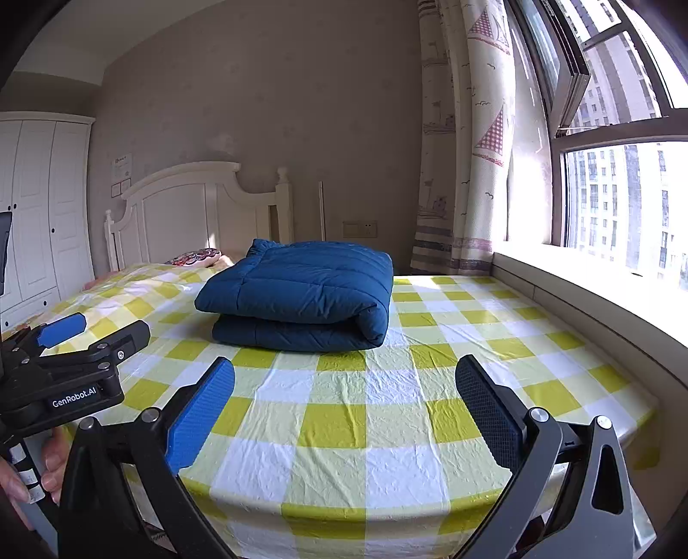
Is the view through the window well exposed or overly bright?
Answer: Overly bright
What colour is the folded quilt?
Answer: Dark blue
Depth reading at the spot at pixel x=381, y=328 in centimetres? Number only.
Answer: 29.6
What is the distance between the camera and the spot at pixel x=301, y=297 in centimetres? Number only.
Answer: 30.7
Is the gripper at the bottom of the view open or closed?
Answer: The gripper is open.
